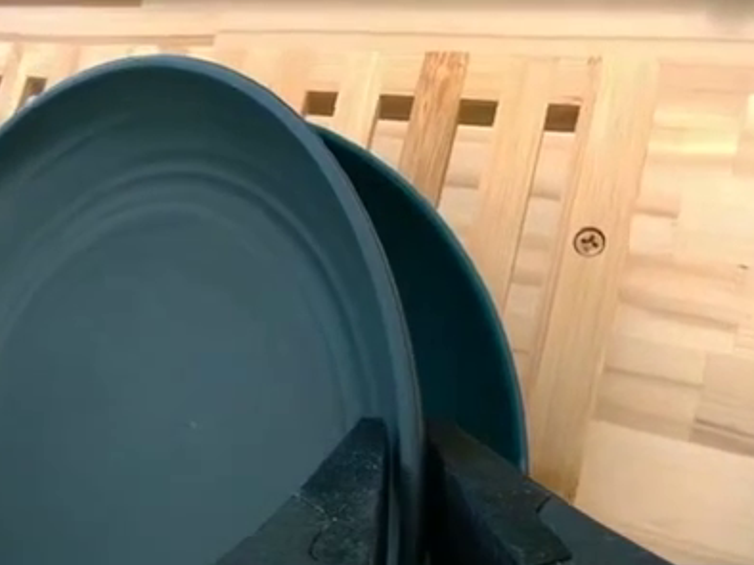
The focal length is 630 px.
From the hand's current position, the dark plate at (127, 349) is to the left.
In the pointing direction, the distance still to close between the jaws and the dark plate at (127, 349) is 4.9 cm.
